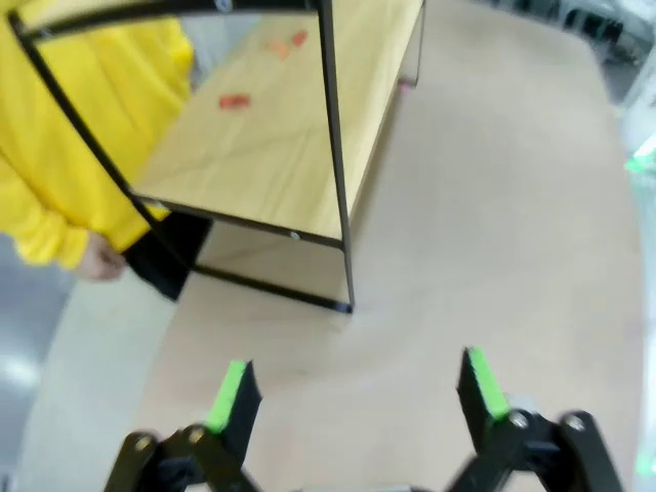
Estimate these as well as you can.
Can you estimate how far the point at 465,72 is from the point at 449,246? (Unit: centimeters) 36.5
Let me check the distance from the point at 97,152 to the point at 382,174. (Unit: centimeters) 34.6
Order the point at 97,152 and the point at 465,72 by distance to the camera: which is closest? point at 97,152
